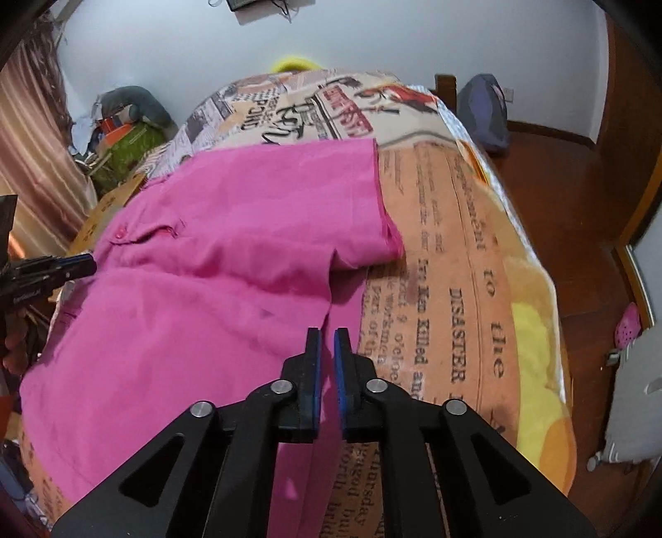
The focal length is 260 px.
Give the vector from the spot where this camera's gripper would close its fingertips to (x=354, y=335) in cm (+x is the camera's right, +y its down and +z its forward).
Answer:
(1.8, 0.1, 2.7)

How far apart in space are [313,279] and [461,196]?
0.552 feet

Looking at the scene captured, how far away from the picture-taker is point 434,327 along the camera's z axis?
145 mm

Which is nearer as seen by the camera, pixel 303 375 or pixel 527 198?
pixel 303 375

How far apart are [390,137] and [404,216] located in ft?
0.492

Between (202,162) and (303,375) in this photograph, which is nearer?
(303,375)

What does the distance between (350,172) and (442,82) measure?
28.29 inches

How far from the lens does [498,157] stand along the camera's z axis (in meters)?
0.995

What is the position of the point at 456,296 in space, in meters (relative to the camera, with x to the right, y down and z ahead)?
(0.090, 0.014, 0.156)

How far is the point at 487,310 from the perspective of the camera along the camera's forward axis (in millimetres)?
146

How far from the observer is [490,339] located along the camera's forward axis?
13.3cm

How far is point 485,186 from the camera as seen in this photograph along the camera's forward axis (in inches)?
10.29

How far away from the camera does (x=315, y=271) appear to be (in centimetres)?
15.4

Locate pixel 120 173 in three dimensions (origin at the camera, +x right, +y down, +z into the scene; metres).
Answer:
(-1.282, -0.639, 1.135)

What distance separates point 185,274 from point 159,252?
41 millimetres

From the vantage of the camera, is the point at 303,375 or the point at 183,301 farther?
the point at 183,301

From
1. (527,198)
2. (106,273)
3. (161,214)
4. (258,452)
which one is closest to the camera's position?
(258,452)

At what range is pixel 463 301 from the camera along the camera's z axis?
0.153 meters

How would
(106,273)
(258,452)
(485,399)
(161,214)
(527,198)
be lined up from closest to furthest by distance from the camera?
(258,452) < (485,399) < (106,273) < (161,214) < (527,198)

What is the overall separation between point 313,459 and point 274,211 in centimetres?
18.0

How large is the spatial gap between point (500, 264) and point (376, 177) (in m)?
0.137

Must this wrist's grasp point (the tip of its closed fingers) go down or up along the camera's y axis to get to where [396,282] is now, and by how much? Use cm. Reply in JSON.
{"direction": "up", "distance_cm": 3.1}

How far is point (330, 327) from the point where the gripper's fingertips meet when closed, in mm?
30

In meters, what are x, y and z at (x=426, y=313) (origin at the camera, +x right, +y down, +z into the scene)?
(0.066, 0.025, 0.152)

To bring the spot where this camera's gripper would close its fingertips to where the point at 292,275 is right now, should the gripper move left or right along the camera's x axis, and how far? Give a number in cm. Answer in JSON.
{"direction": "left", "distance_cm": 2.1}

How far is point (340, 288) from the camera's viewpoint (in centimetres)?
17.8

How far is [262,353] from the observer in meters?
0.127
